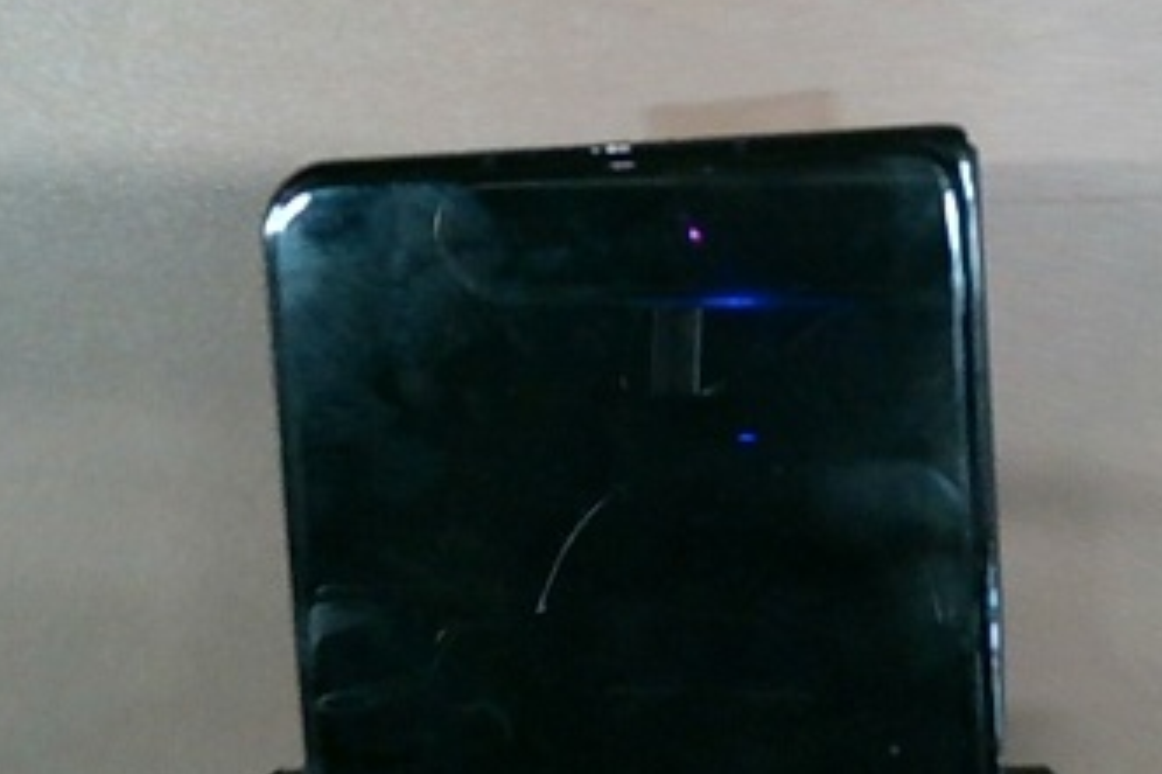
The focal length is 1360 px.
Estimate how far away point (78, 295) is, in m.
0.167
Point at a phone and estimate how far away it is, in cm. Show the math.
Location: (638, 408)
Edges: (299, 646), (998, 608)
Size in the image = sqrt((998 - 299)^2 + (646 - 608)^2) = 700 px
Physical size: about 6.9 cm
Depth = focal length * physical size / size in the image = 1360 * 6.9 / 700 = 13.4 cm
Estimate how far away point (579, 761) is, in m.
0.133
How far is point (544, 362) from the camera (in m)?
0.129
